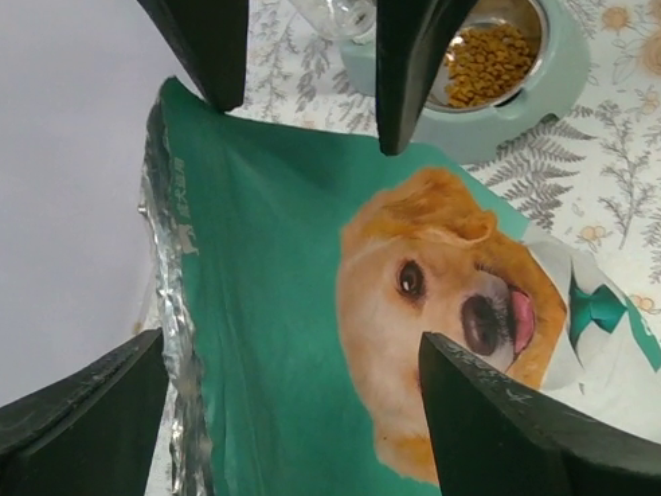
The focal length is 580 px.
Give the depth of the point at (85, 246) relative to the camera.
The depth is 59.5cm.
Give the depth of the point at (462, 329) relative to the camera.
The depth is 20.6cm.
Give the depth of the point at (445, 363) relative to the camera.
The depth is 12.7cm.
Give the depth of the point at (246, 335) relative to the camera.
The depth is 14.3cm.
Give the depth of the point at (403, 8) relative to the camera.
The depth is 11.0cm.
Give the depth of the point at (122, 476) relative to the camera.
The depth is 10.8cm.
Tell me the distance from the viewpoint to the point at (591, 226).
45.1cm from the camera.
